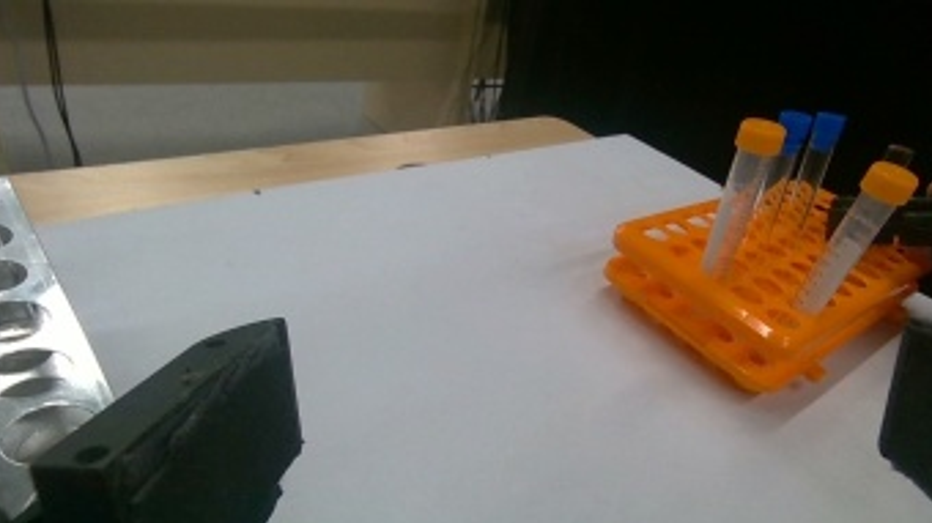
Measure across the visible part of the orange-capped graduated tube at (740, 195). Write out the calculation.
True span ≈ 8.1 cm
Edge pixels: (714, 276), (766, 120)
Span in the image = √((766 - 714)² + (276 - 120)²) = 164 px
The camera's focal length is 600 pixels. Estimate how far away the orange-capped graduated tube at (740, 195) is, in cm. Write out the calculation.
Distance from the camera = focal length · true span / span in the image = 600 · 8.1 / 164 = 29.6 cm
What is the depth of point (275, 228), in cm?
35.6
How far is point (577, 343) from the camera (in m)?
0.33
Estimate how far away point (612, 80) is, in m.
1.39
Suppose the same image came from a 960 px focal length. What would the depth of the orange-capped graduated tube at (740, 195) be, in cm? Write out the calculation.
Distance from the camera = focal length · true span / span in the image = 960 · 8.1 / 164 = 47.4 cm
